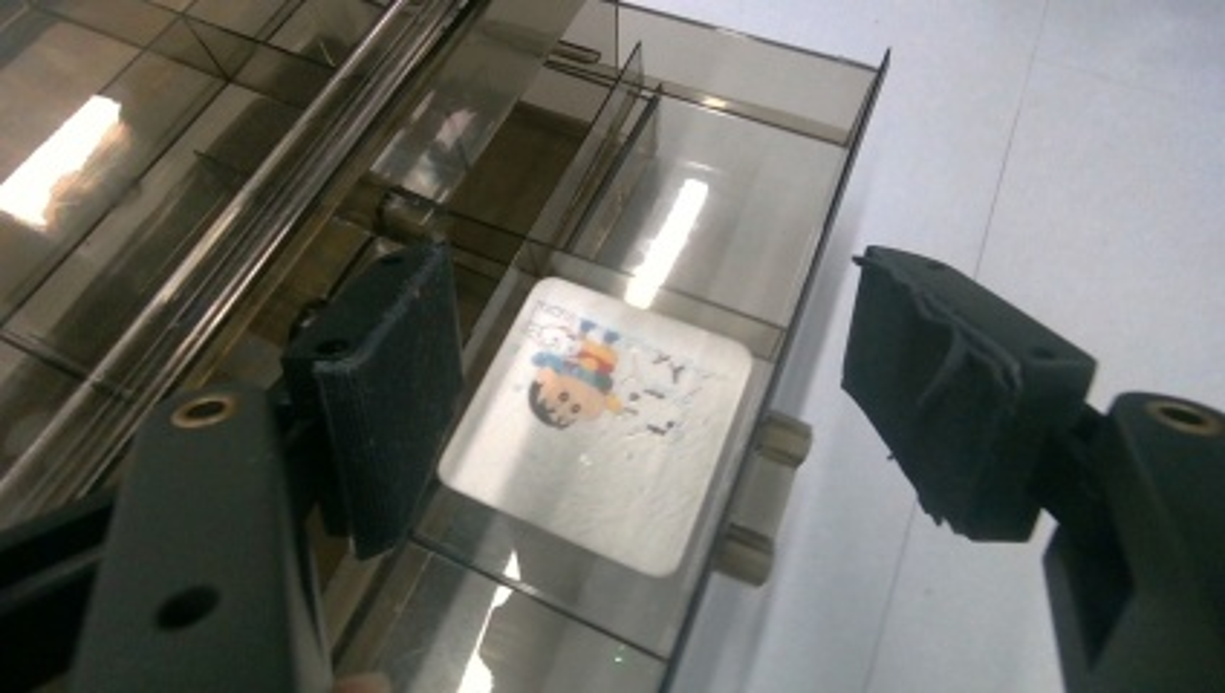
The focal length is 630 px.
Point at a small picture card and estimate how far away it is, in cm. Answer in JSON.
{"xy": [587, 440], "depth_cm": 14.1}
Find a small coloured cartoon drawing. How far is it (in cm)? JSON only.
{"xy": [573, 397], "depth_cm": 14.5}
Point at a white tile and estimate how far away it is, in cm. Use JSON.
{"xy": [1151, 44], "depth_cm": 24.3}
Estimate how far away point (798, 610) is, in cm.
16.6
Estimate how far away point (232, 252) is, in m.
0.094
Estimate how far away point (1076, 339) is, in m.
0.194
